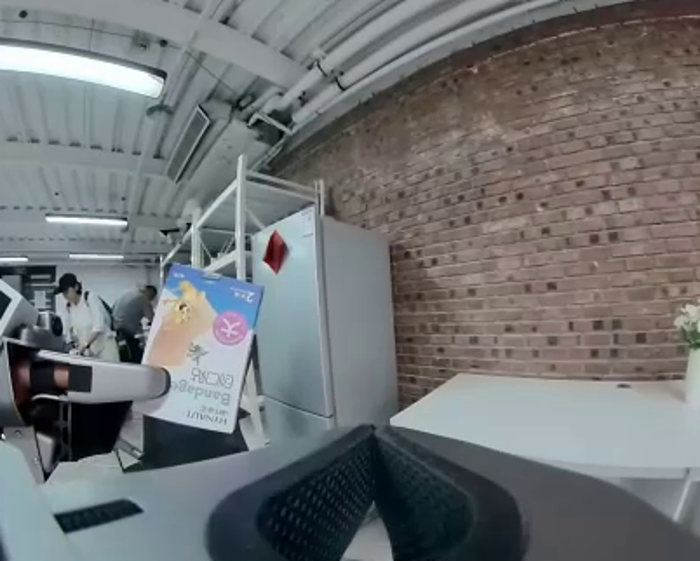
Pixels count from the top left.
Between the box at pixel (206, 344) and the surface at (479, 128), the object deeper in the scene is the surface at (479, 128).
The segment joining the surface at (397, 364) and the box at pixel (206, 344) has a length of 4.6 ft.
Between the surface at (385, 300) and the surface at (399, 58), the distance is 4.7 ft.
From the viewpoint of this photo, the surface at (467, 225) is 4.0 ft away.
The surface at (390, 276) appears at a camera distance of 5.0 ft.
